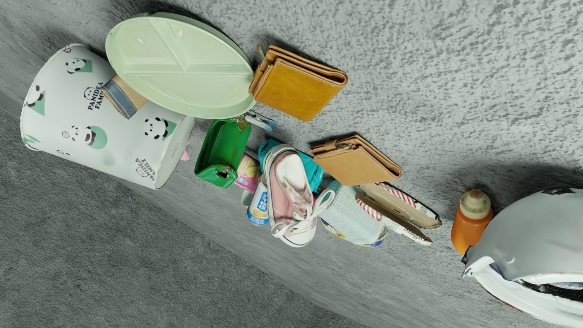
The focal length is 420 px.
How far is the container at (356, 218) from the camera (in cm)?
80.8
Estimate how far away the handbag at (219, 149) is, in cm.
78.9
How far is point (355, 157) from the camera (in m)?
0.674
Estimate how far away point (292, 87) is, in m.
0.541
